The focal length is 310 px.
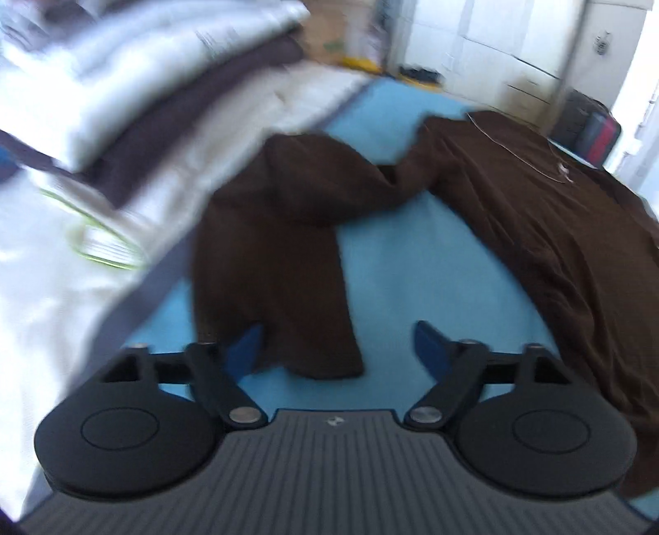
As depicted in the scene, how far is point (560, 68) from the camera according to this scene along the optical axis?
1.257m

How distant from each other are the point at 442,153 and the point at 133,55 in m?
0.326

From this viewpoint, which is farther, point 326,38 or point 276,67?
point 326,38

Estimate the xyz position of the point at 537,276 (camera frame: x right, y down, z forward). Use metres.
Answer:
(0.170, 0.016, 0.219)

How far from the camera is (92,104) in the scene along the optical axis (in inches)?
4.97

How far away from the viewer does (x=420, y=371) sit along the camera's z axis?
170 mm

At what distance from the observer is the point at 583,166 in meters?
0.392

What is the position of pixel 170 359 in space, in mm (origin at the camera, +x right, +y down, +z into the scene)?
(-51, 32, 82)

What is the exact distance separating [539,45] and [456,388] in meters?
2.097

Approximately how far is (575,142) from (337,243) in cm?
131.2

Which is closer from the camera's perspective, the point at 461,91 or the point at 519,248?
the point at 519,248

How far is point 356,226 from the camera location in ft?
0.798

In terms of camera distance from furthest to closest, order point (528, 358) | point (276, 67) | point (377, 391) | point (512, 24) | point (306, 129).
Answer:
point (512, 24) > point (306, 129) > point (276, 67) > point (377, 391) > point (528, 358)

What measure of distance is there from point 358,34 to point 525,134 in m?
1.512

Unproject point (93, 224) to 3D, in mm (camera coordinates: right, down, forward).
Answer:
(-171, -24, 168)

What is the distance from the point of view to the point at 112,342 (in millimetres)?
149

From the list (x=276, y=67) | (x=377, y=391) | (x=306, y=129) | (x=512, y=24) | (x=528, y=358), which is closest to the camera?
(x=528, y=358)

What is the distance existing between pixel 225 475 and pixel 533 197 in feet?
1.260

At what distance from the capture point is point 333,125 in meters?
0.367

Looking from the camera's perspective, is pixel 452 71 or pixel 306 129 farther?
pixel 452 71

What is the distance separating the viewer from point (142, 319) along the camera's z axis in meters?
0.163

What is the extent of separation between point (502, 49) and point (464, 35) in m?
0.249

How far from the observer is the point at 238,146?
26.0cm
